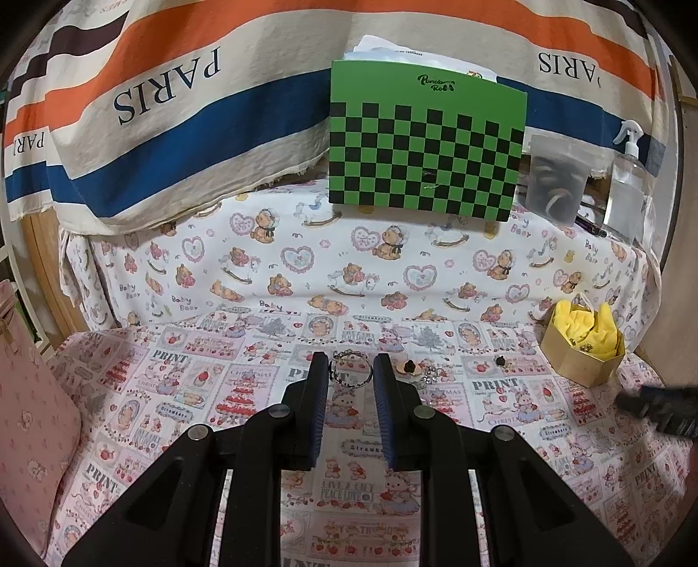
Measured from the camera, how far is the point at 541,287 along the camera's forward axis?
279mm

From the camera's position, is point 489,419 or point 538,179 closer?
point 489,419

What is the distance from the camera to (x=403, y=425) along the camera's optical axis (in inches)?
2.80

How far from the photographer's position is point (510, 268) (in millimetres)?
268

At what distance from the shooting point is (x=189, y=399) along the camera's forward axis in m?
0.202

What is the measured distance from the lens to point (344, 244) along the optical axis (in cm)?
27.0

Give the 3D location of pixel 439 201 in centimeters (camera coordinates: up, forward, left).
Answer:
(8.0, 22.0, -8.2)

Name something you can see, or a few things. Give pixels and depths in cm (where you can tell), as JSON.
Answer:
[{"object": "pink bag", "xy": [31, 414]}, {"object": "spray bottle", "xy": [628, 183]}, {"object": "brown paper box", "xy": [580, 366]}, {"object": "clear tub", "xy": [556, 179]}, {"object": "small silver ring", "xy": [351, 369]}, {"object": "dark stud", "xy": [500, 360], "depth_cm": 25.1}]

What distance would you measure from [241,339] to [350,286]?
13.5 cm

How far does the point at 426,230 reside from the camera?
0.257m

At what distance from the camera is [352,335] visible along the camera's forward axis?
0.940 ft

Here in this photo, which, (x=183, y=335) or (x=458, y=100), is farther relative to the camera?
(x=183, y=335)

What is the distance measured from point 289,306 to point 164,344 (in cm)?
16.6

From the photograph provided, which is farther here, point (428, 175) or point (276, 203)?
point (276, 203)

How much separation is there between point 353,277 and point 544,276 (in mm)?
243

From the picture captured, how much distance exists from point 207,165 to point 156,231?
0.416 feet

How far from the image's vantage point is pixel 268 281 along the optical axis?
0.985 feet

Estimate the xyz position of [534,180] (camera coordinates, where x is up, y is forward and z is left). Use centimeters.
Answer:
(14.1, 26.0, -23.9)
